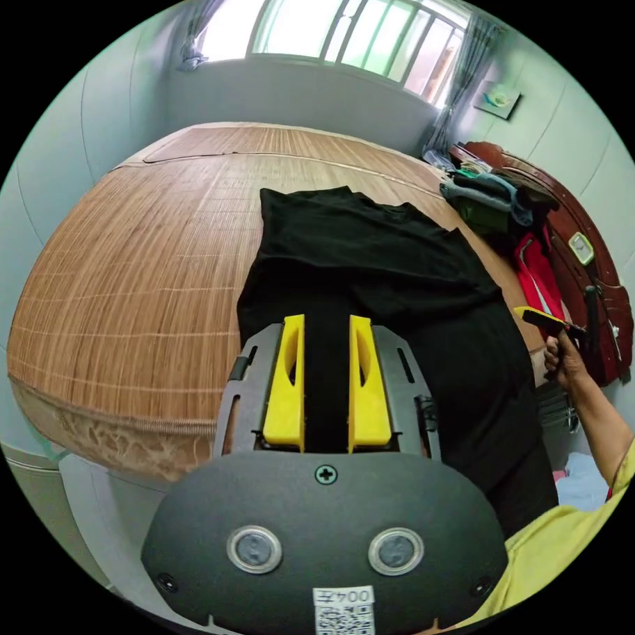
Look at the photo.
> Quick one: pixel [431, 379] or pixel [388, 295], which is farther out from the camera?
Pixel [388, 295]
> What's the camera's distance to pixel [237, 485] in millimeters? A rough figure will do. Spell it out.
Forty millimetres
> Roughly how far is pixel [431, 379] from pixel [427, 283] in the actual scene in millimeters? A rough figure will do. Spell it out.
One hundred eighty-one millimetres
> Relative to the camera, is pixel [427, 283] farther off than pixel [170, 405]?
Yep
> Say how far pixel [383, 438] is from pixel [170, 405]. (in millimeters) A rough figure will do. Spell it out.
Two hundred thirty-one millimetres
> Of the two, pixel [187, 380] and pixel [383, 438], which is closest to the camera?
Pixel [383, 438]
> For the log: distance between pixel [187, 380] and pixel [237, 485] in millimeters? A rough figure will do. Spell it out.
Two hundred three millimetres
